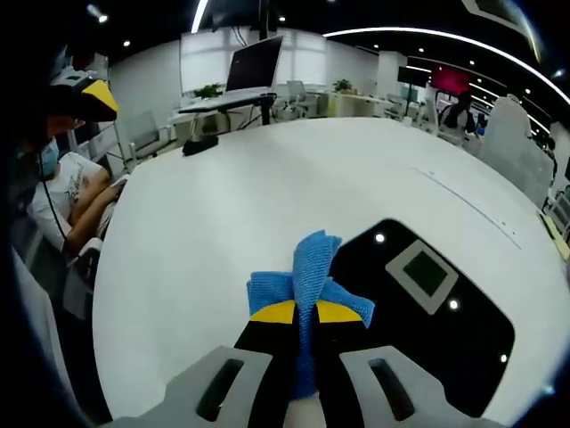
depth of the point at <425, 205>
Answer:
0.229 metres
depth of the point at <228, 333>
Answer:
0.113 metres
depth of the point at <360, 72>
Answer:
4.221 metres
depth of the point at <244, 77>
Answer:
0.590 metres
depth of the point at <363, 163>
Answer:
0.328 metres
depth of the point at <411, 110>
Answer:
3.010 metres
